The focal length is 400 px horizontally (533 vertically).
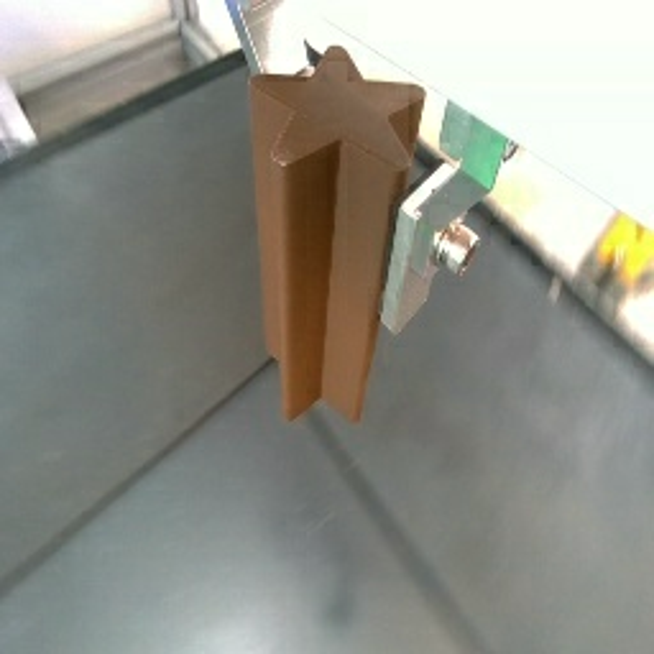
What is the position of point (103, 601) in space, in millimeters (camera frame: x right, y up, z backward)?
(-177, -167, -325)

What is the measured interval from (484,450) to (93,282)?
337mm

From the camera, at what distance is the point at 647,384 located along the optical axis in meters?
0.273

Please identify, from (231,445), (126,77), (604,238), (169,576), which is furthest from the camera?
(126,77)

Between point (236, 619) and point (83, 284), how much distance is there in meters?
0.242

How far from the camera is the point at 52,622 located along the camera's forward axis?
317mm

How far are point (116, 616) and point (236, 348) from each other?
7.79 inches

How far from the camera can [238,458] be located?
0.384m

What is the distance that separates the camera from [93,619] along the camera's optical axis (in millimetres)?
319

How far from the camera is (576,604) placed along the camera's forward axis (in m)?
0.287

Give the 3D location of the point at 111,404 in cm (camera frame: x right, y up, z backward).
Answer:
(-18.2, -4.9, -34.7)

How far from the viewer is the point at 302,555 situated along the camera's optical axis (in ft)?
1.146

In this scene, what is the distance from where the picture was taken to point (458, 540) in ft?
1.074

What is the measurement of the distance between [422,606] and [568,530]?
4.90 inches

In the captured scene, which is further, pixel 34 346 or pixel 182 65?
pixel 182 65

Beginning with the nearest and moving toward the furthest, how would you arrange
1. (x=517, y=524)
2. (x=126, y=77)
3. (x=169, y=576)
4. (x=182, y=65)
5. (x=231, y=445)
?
(x=517, y=524) → (x=169, y=576) → (x=231, y=445) → (x=126, y=77) → (x=182, y=65)

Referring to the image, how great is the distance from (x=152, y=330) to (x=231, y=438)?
0.107 metres

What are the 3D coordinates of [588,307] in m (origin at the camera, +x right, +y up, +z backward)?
(0.198, 0.012, -0.290)

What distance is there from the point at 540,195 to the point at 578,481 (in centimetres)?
39.1

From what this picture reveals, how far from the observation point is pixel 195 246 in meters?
0.371

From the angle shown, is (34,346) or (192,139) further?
(192,139)

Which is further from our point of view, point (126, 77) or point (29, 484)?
point (126, 77)

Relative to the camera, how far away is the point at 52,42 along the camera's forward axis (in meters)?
0.669
